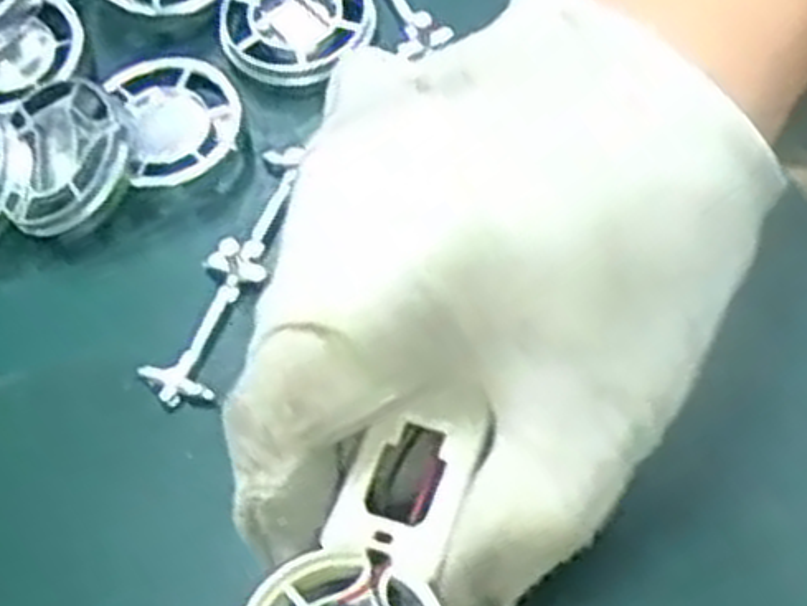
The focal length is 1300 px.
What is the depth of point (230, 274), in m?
0.302
